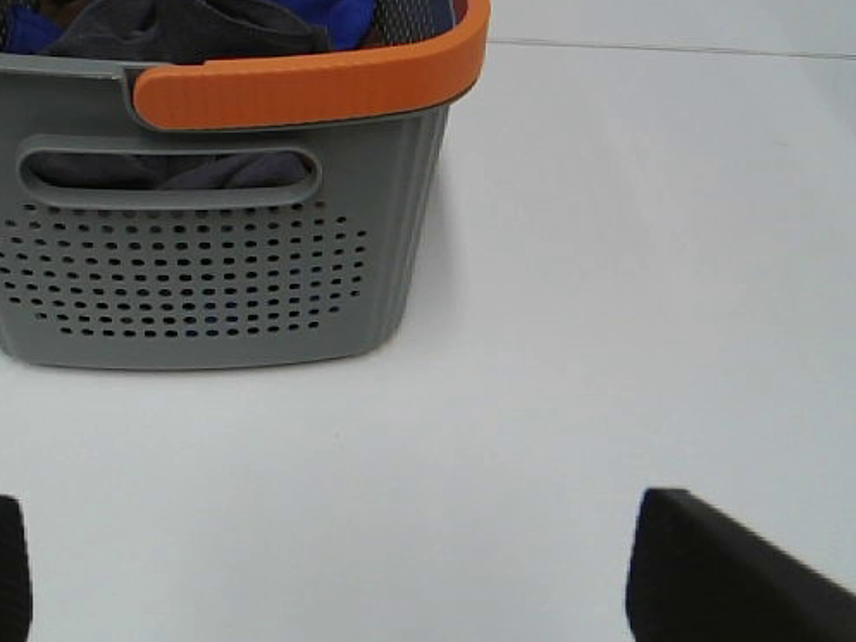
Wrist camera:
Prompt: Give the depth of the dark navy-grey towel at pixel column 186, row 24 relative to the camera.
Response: 47.4 centimeters

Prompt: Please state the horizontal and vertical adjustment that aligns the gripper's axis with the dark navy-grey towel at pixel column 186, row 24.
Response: left by 7.3 centimeters; up by 6.2 centimeters

